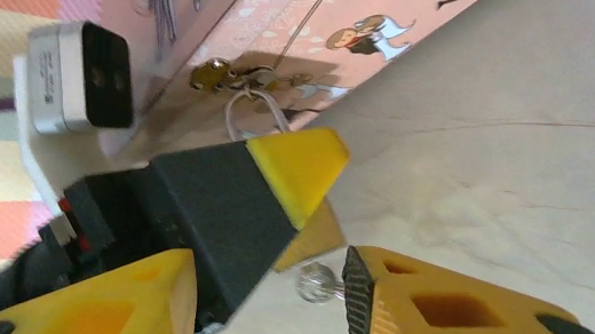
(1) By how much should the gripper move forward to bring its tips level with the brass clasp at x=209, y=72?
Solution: approximately 0.098 m
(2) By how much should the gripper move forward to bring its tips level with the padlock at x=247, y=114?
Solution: approximately 0.118 m
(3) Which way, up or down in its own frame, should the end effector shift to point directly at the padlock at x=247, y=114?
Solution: down
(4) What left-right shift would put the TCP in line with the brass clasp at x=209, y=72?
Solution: 0.023 m to the left
